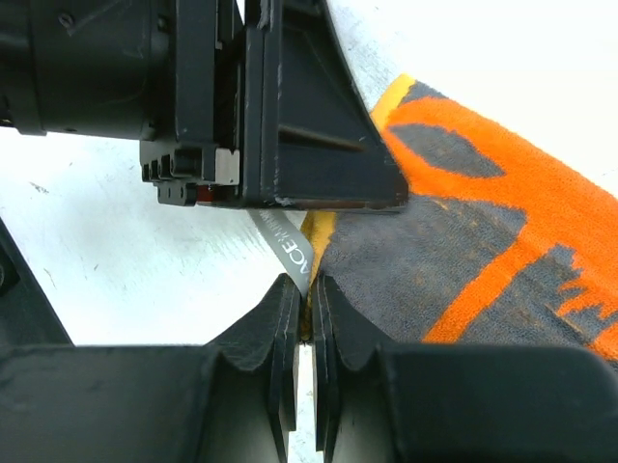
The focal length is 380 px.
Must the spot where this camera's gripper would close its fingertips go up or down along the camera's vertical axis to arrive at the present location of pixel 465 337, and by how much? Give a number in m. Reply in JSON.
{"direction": "down", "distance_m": 0.029}

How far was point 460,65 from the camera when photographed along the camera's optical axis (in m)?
0.191

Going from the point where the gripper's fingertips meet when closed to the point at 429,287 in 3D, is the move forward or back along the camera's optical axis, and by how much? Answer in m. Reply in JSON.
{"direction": "forward", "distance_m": 0.029}

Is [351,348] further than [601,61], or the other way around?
[601,61]

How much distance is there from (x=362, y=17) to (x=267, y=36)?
12.6 centimetres

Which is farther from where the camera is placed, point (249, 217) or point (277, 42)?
point (249, 217)

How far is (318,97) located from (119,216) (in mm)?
162

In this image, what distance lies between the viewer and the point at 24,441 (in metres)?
0.027

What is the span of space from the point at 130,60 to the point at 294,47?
5.2cm

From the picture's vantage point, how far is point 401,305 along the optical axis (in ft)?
0.598

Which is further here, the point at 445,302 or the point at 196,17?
the point at 445,302

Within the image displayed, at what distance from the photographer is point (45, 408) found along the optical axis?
0.029 metres

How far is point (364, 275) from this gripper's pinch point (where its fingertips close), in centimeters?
5.1

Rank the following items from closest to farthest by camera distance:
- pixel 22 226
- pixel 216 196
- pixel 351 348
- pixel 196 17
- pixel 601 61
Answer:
1. pixel 351 348
2. pixel 196 17
3. pixel 216 196
4. pixel 601 61
5. pixel 22 226

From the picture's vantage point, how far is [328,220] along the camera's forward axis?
196 millimetres

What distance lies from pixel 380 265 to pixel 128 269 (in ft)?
0.493

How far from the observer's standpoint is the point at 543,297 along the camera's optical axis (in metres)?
0.163

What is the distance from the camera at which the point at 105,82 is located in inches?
4.02

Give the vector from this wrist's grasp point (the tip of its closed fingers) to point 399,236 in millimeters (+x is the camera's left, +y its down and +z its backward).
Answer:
(-48, -16, -36)

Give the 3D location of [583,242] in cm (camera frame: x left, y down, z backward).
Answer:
(-11.8, 0.5, -16.0)

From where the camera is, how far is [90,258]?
23.7cm

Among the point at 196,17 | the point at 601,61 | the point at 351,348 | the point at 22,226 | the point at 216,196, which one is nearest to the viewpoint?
the point at 351,348

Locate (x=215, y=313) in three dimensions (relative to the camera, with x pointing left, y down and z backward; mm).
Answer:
(51, 47, -212)

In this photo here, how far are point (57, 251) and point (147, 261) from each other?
0.069 meters

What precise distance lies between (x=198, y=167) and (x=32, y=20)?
0.171 feet

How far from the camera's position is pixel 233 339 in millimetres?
81

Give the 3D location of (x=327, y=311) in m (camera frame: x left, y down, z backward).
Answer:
(-0.005, 0.021, -0.099)
